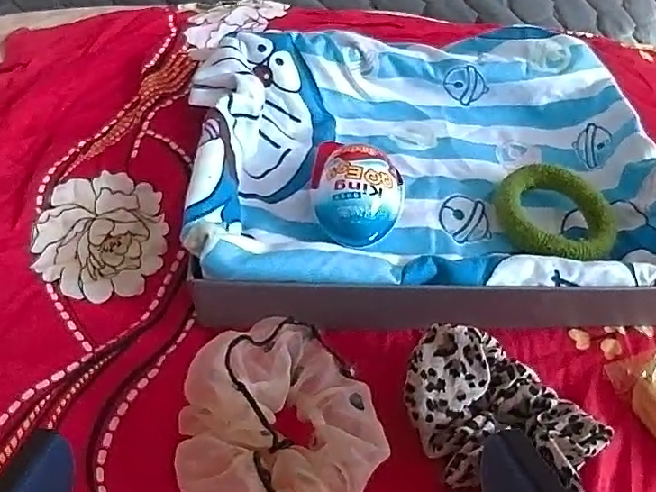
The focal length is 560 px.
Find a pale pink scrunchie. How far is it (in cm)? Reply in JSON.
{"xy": [273, 487], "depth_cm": 18.5}
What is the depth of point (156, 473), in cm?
23.7
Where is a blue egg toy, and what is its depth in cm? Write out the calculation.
Location: (359, 195)
Edges: (312, 194), (402, 198)
Size in the image = √((402 - 312)² + (198 - 194)²) = 90 px
True size ≈ 4.9 cm
Distance from the camera = focal length × true size / size in the image = 560 × 4.9 / 90 = 30.5 cm
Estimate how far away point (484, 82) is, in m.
0.384
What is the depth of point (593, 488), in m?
0.219
